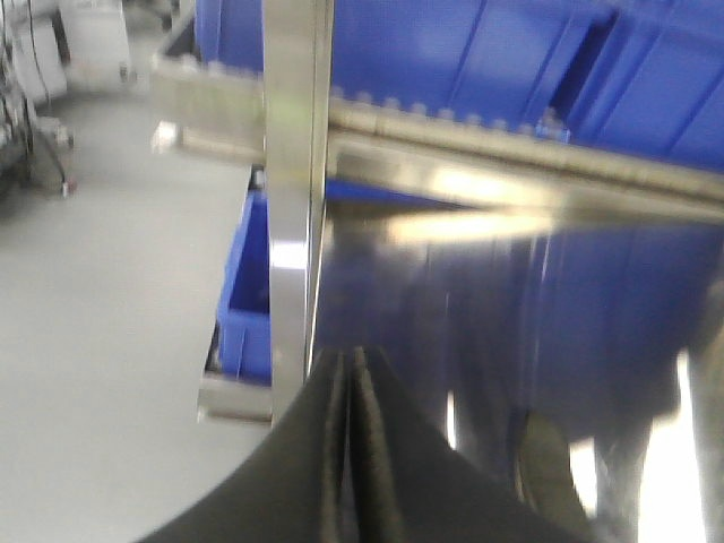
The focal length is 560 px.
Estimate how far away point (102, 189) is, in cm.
195.9
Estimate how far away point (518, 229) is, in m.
0.619
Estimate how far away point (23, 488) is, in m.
1.141
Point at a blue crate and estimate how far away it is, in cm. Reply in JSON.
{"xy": [242, 316], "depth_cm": 85.8}
